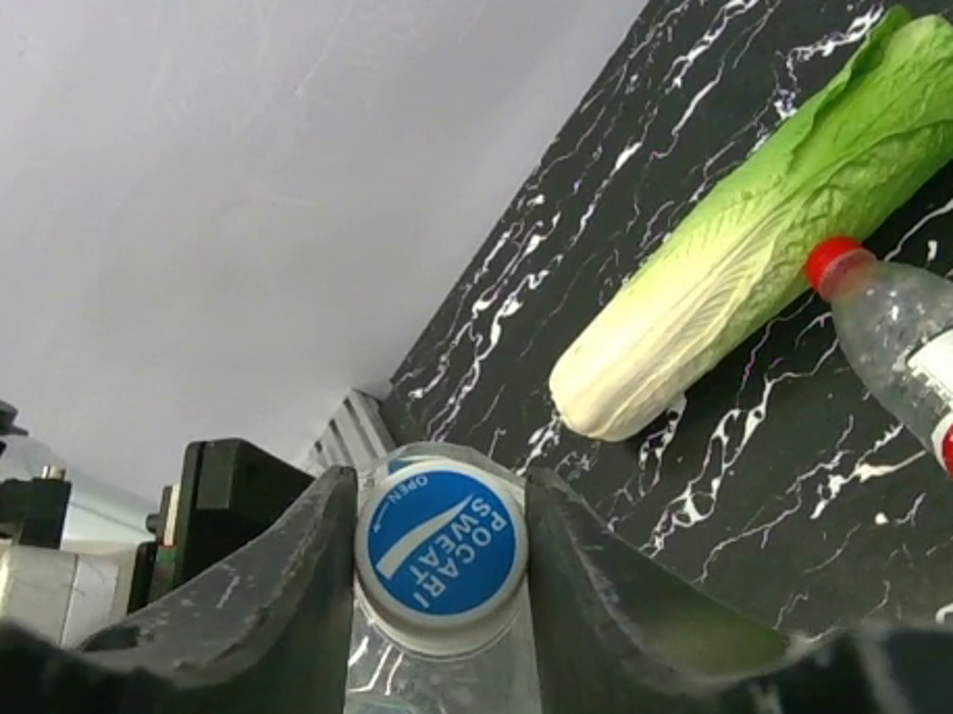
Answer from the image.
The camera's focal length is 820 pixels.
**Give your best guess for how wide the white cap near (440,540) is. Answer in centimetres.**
2.6 cm

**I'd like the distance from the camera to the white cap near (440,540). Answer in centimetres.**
12.7 cm

